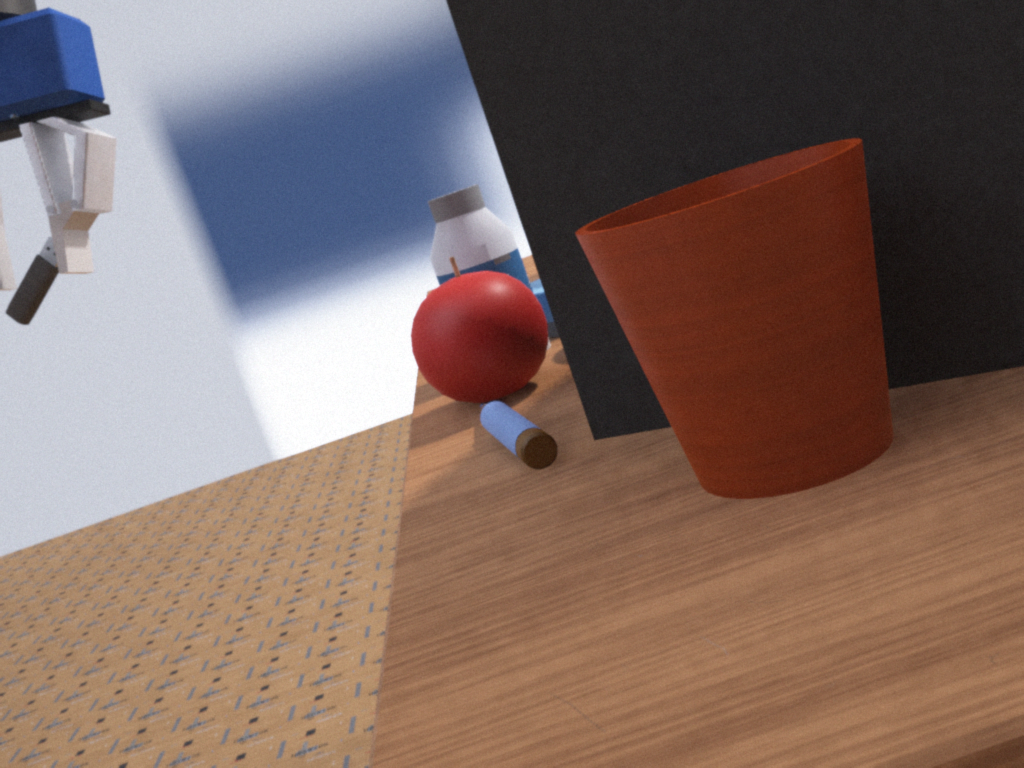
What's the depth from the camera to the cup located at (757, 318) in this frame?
26.4 centimetres

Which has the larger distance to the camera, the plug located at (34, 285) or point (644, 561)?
the plug located at (34, 285)

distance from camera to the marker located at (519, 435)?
38.6 centimetres

